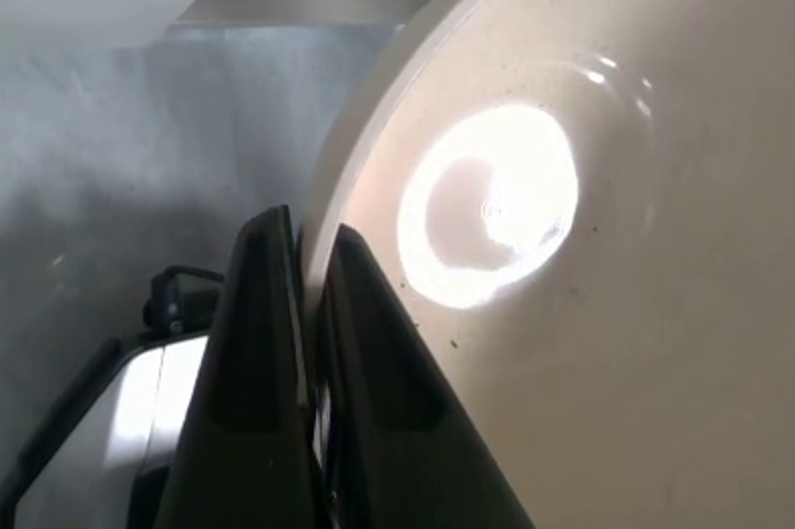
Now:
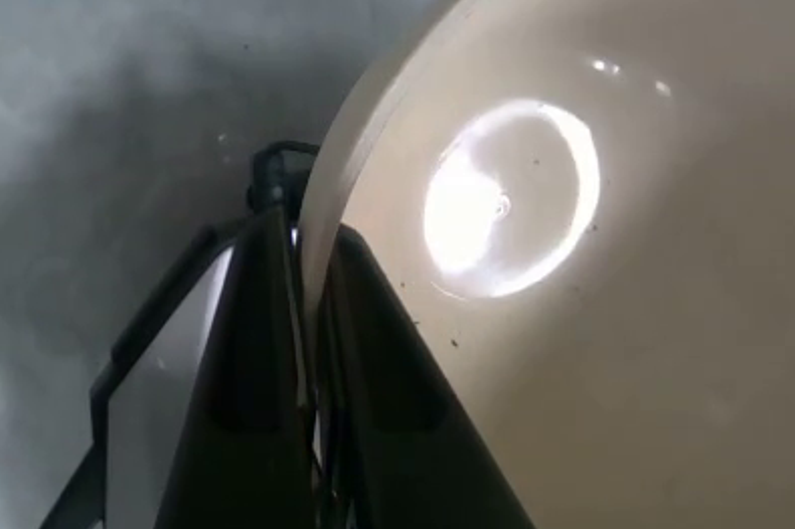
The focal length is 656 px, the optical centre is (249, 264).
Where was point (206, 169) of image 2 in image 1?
[94, 292]
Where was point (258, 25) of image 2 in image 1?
[143, 168]
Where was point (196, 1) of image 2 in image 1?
[90, 146]
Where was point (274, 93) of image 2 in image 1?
[156, 226]
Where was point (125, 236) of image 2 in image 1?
[14, 355]
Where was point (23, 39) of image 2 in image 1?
out of view
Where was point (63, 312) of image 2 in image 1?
out of view
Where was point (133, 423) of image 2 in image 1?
[41, 527]
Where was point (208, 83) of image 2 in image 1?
[98, 216]
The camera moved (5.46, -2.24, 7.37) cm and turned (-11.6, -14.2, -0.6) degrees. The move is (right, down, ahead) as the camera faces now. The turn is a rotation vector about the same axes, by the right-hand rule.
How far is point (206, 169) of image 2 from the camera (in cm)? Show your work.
Match in image 1: (94, 292)
Lens distortion: small
Corrected for the turn = (94, 292) rotated by (11.6, 14.2, 0.6) degrees = (259, 158)
Disparity in x = 259 - 206 = 53 px
Pixels from centre = 259 - 249 = 10 px
Depth = (focal length * move right - pixels from centre * move ahead) / disparity = (656 * 5.46 - 10 * 7.37) / 53 = (3581.76 - 73.7) / 53 = 3508.06 / 53 = 66.2 cm
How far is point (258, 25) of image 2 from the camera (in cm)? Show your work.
Match in image 1: (143, 168)
Lens distortion: small
Corrected for the turn = (143, 168) rotated by (11.6, 14.2, 0.6) degrees = (308, 27)
Disparity in x = 308 - 258 = 50 px
Pixels from centre = 308 - 249 = 59 px
Depth = (focal length * move right - pixels from centre * move ahead) / disparity = (656 * 5.46 - 59 * 7.37) / 50 = (3581.76 - 434.83) / 50 = 3146.93 / 50 = 62.9 cm
